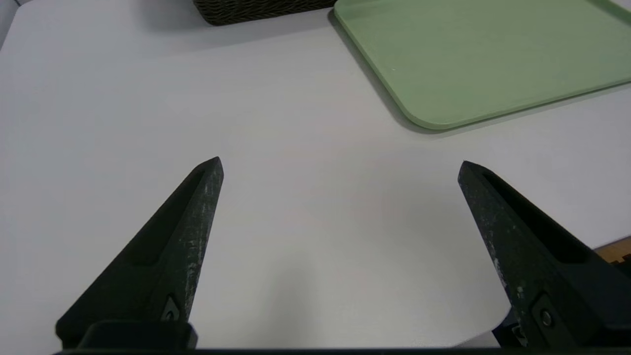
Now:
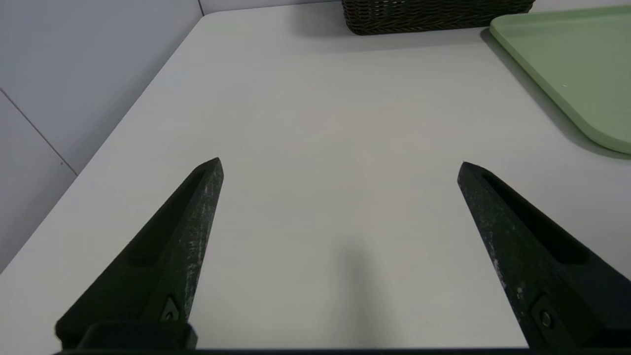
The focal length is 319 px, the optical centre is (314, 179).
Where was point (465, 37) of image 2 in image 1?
[313, 21]
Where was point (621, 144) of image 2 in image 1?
[428, 124]
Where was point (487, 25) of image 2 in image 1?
[332, 6]
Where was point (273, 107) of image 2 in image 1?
[139, 128]
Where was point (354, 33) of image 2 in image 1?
[209, 24]
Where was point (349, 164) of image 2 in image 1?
[225, 180]
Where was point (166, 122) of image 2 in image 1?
[15, 166]
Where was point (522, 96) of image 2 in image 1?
[363, 83]
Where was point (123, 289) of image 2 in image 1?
on the gripper
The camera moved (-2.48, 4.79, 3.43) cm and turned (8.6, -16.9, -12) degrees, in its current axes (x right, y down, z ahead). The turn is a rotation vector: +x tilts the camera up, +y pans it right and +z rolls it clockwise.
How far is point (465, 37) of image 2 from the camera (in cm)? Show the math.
In image 1: (313, 21)
Lens distortion: small
Corrected for the turn = (313, 21) rotated by (-8.6, 16.9, 12) degrees = (435, 83)
Disparity in y = 83 - 37 = 46 px
Pixels from centre = 83 - 179 = -96 px
Depth = (focal length · move down - pixels from centre · move ahead) / disparity = (319 · 4.79 - (-96) · 3.43) / 46 = (1528.01 - (-329.28)) / 46 = 1857.29 / 46 = 40.4 cm
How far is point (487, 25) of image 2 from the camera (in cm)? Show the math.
In image 1: (332, 6)
Lens distortion: small
Corrected for the turn = (332, 6) rotated by (-8.6, 16.9, 12) degrees = (458, 70)
Disparity in y = 70 - 25 = 45 px
Pixels from centre = 70 - 179 = -109 px
Depth = (focal length · move down - pixels from centre · move ahead) / disparity = (319 · 4.79 - (-109) · 3.43) / 45 = (1528.01 - (-373.87)) / 45 = 1901.88 / 45 = 42.3 cm
